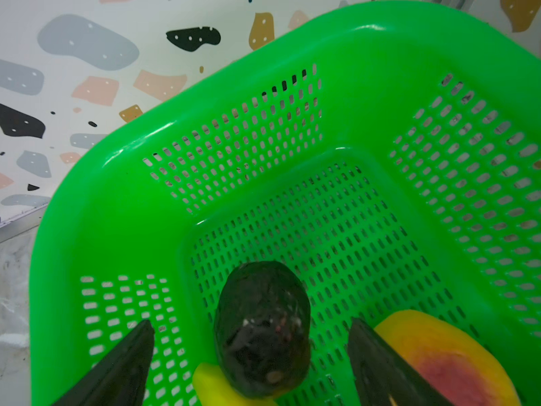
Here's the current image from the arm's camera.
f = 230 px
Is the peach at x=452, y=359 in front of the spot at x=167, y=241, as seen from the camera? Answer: yes
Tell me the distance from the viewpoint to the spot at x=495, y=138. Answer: 12.7 centimeters
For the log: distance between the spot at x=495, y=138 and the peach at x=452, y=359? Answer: 10.4 centimeters
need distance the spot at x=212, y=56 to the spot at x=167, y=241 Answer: 16.0 centimeters
